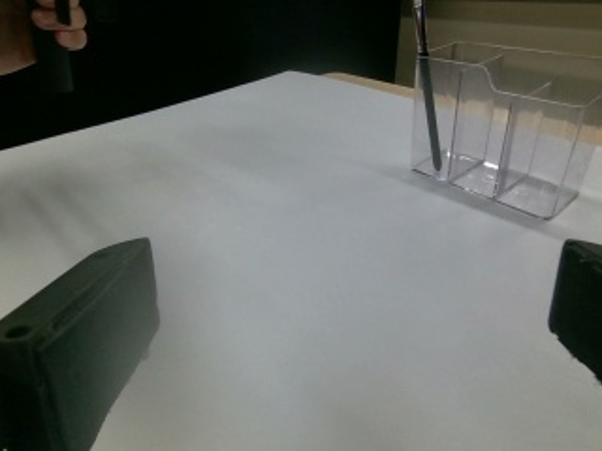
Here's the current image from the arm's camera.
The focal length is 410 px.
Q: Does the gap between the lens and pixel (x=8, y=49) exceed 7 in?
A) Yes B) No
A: A) Yes
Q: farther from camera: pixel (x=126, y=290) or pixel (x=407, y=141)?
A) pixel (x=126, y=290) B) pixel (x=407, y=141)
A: B) pixel (x=407, y=141)
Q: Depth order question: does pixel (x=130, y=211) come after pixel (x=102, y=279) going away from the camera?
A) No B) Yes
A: B) Yes
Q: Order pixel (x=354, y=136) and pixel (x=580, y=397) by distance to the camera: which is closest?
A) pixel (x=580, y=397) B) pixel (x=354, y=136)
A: A) pixel (x=580, y=397)
